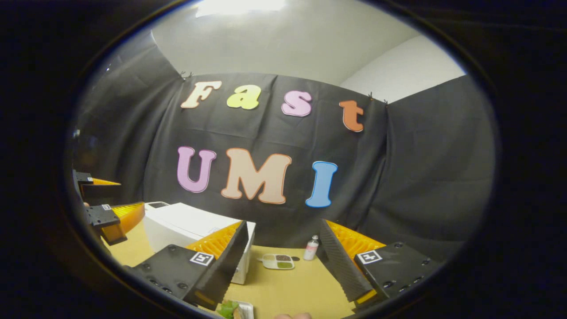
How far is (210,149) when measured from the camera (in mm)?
763

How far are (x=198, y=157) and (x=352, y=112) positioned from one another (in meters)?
1.070

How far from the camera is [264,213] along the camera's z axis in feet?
2.440

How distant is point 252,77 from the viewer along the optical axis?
0.887 metres

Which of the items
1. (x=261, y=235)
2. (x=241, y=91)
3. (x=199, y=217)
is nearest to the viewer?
(x=199, y=217)

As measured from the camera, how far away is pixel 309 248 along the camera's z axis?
0.607 metres

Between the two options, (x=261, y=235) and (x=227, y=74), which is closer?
(x=261, y=235)

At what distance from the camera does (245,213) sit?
0.733 metres

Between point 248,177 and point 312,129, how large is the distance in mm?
499

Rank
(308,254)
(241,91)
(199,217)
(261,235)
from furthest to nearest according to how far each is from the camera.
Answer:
(241,91) → (261,235) → (308,254) → (199,217)

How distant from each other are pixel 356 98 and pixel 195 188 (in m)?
1.329

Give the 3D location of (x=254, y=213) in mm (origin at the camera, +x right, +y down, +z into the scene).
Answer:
(-166, 331, 737)

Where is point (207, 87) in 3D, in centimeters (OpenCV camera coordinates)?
(-58.7, -65.7, 83.5)

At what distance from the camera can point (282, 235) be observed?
0.735 m

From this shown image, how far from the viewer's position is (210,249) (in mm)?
77

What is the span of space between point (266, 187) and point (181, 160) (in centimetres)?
57.9

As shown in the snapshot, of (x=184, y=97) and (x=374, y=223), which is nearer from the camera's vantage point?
(x=374, y=223)

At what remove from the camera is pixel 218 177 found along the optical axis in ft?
2.452

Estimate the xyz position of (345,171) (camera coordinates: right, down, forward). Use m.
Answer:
(0.382, 0.063, 0.806)

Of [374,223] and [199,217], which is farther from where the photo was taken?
[374,223]

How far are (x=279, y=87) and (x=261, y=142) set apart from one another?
0.498 m

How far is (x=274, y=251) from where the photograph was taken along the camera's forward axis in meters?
0.661

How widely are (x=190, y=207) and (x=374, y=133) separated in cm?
121.9
